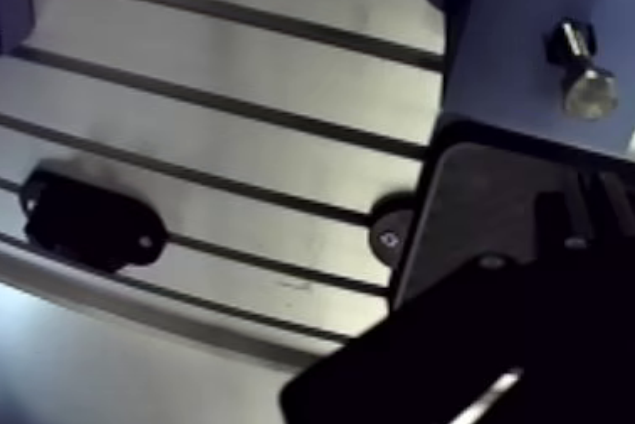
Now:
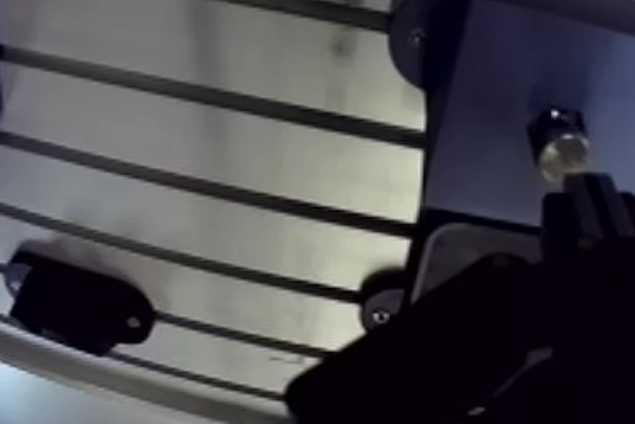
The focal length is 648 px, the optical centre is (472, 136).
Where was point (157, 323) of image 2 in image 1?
[168, 245]
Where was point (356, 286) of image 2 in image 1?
[367, 209]
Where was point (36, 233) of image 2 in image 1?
[56, 151]
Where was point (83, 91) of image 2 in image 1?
[114, 8]
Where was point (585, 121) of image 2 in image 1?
[596, 43]
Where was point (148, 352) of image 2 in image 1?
[157, 275]
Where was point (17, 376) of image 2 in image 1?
[21, 299]
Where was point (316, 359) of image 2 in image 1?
[321, 284]
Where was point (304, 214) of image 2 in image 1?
[321, 133]
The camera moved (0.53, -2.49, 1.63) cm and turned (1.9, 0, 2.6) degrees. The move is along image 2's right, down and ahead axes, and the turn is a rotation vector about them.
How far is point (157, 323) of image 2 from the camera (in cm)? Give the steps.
In image 1: (168, 245)
Lens distortion: too large to triangulate
Depth by eye ≈ 33.8 cm
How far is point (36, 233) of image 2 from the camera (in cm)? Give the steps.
In image 1: (56, 151)
Lens distortion: too large to triangulate
Depth by eye ≈ 30.6 cm
